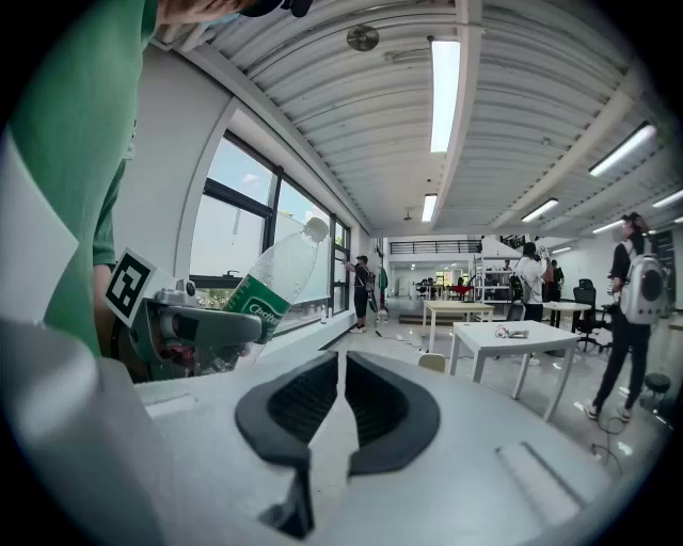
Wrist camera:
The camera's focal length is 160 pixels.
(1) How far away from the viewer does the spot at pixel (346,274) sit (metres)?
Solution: 4.07 m.
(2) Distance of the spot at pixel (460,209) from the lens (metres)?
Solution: 3.22 m.
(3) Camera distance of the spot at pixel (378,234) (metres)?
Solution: 4.97 m.
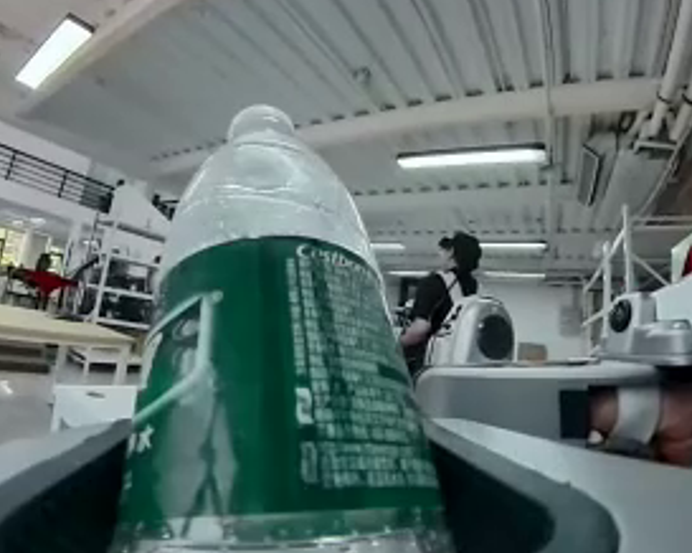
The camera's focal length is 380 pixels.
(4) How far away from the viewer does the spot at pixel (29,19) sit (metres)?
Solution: 1.85 m.
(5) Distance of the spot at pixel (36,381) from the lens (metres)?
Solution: 2.82 m.
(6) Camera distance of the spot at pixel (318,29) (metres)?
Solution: 2.18 m.
